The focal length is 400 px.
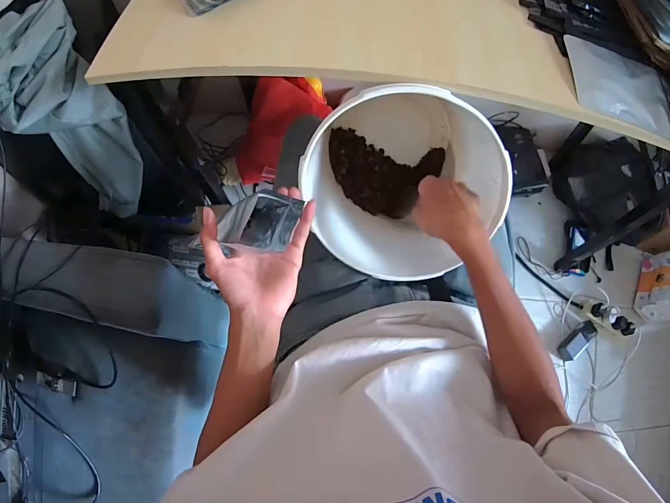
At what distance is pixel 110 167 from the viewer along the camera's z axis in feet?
2.10

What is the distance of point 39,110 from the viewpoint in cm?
46.2

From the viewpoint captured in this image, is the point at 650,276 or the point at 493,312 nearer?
the point at 493,312

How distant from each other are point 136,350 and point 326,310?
0.34m

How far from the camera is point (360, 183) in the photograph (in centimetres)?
61.6

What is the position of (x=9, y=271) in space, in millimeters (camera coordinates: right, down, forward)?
(-555, 31, 504)

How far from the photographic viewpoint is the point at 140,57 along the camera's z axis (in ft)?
1.27

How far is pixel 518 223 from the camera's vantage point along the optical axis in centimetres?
110.5

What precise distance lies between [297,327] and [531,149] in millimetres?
993

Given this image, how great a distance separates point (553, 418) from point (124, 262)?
1.858 feet

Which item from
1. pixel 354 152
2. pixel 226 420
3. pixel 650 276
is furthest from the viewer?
pixel 650 276

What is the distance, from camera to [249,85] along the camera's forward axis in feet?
3.22

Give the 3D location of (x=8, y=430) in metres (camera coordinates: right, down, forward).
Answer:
(-0.567, 0.310, 0.456)

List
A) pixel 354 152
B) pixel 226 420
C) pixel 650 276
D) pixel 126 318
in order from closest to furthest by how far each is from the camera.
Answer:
pixel 226 420 → pixel 126 318 → pixel 354 152 → pixel 650 276

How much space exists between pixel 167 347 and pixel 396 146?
50.1 cm

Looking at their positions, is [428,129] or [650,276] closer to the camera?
[428,129]

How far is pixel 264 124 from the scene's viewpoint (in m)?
0.98

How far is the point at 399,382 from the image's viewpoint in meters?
0.37

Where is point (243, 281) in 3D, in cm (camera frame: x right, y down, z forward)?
(-8.9, 2.9, 37.6)

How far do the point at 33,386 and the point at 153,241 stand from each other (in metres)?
0.46

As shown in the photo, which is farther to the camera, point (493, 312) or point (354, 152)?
point (354, 152)

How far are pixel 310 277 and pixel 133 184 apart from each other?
459 mm

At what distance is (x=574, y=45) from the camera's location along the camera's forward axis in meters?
0.38
